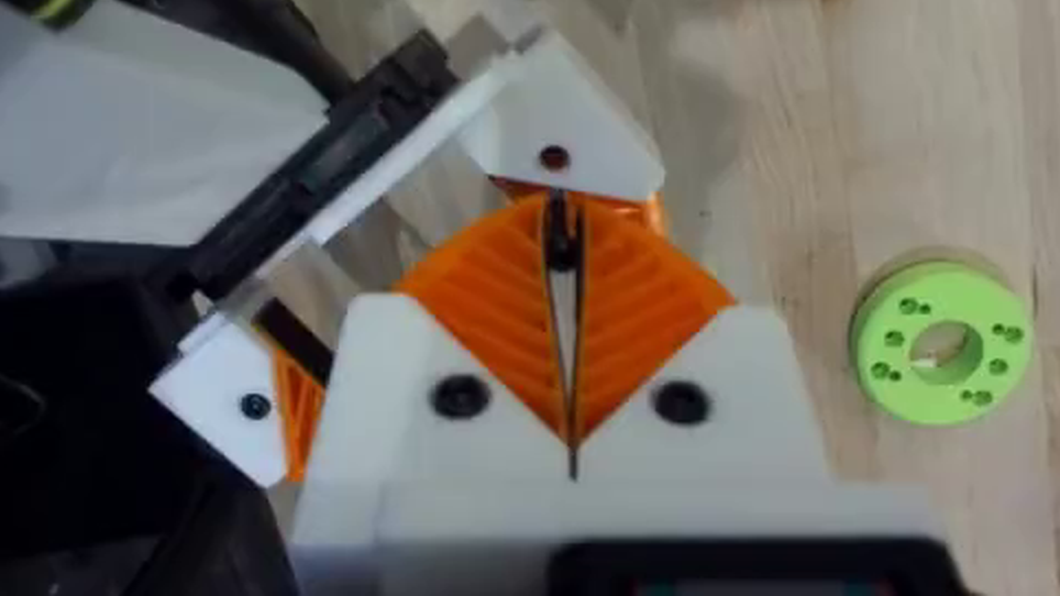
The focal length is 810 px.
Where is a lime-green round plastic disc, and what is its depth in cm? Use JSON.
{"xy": [940, 300], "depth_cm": 41.0}
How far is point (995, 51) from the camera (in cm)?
39.7
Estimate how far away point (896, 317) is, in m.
0.41
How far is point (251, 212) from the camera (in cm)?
22.3
